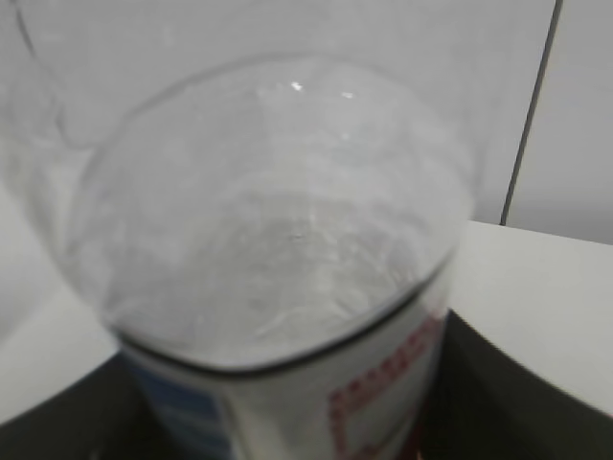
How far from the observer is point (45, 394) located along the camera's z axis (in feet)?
0.823

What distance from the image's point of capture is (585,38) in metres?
0.270

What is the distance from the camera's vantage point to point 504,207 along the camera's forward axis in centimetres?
34.1

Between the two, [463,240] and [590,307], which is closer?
[590,307]

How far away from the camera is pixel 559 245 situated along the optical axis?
12.35 inches

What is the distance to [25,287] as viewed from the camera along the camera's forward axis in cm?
31.5

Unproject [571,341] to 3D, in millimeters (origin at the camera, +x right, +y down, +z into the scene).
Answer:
(141, 69, 255)

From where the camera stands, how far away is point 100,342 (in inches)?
10.83

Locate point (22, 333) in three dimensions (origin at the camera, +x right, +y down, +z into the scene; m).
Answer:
(-0.172, 0.073, 0.284)

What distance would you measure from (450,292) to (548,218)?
0.356 ft

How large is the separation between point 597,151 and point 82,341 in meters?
0.338

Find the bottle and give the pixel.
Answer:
[279, 241]

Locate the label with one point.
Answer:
(383,393)

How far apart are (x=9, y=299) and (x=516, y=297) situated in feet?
1.046

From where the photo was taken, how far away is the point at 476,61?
0.958 feet

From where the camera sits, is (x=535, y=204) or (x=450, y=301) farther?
(x=535, y=204)

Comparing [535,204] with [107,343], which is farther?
[535,204]

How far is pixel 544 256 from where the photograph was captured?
1.007ft
